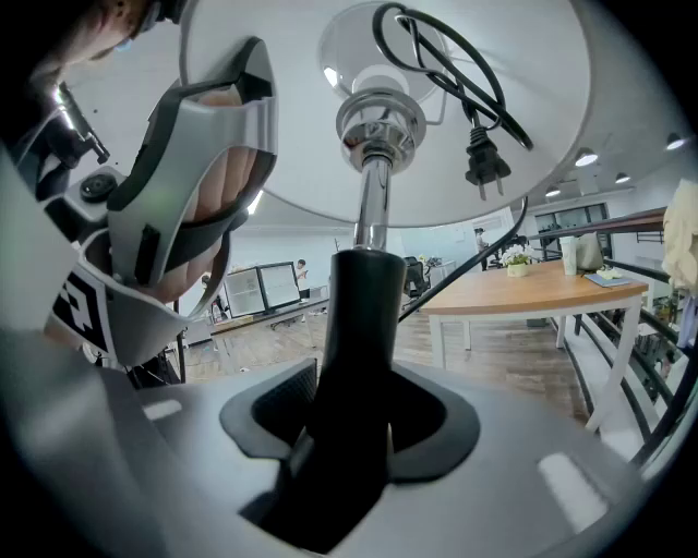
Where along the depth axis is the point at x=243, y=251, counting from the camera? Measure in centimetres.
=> roughly 392.4 centimetres
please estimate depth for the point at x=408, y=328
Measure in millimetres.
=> roughly 2253 millimetres
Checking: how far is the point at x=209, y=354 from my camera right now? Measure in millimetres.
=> roughly 2318 millimetres
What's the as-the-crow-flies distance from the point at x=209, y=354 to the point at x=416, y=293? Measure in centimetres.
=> roughly 397.4 centimetres
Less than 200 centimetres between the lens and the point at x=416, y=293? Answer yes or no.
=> no
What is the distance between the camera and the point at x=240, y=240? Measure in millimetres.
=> roughly 3883 millimetres
